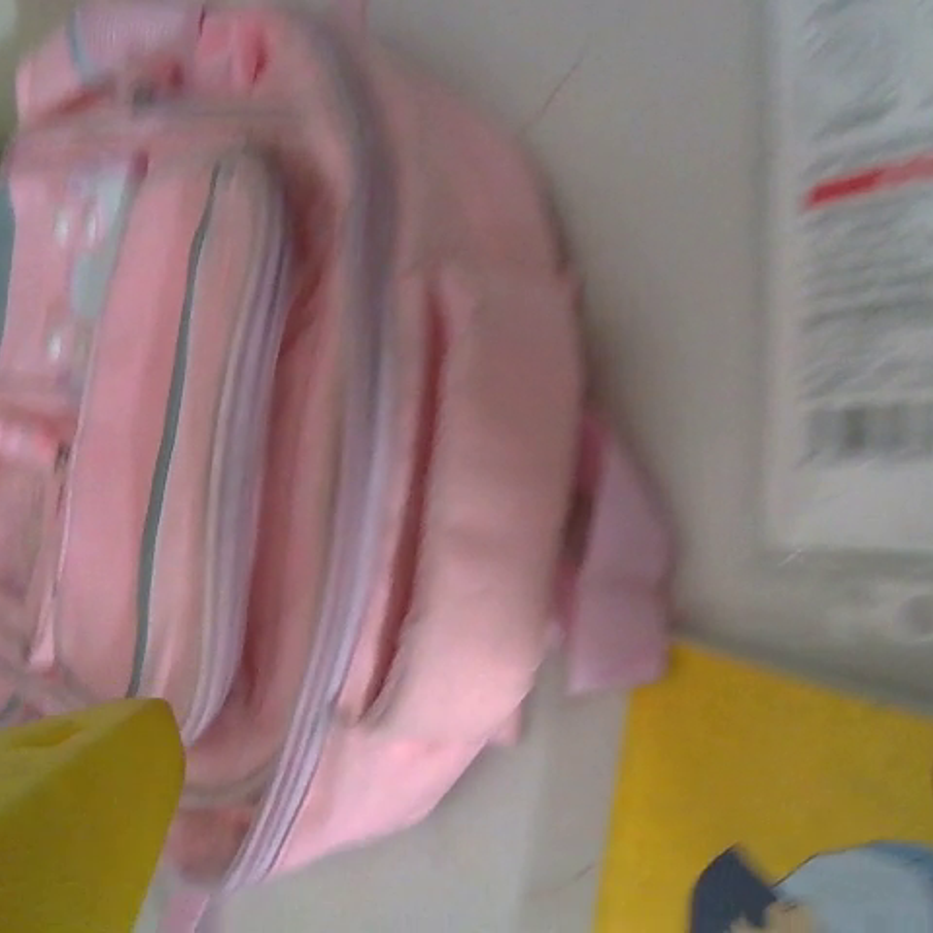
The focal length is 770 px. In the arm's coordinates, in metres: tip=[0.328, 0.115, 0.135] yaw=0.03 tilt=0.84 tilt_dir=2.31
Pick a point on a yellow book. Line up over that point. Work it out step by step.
Yellow book: pixel (786, 797)
Where the gripper would land: (841, 654)
Error right in the picture: about -0.011 m
Error up in the picture: about -0.034 m
Picture right, in the arm's axes = (cos(yaw), sin(yaw)) = (cos(0.03), sin(0.03)) = (1.000, 0.030)
Picture up, in the arm's axes = (-sin(yaw), cos(yaw)) = (-0.030, 1.000)
Move = error right * picture right + error up * picture up = -0.011 * (1.000, 0.030) + (-0.034) * (-0.030, 1.000) = (-0.010, -0.034) m
New position = tip + move = (0.328, 0.115) + (-0.010, -0.034) = (0.318, 0.081) m
Distance to move = sqrt((-0.010)^2 + (-0.034)^2) = 0.035 m
Lined up already (within 0.02 m)? 0.035 >= 0.02, so no
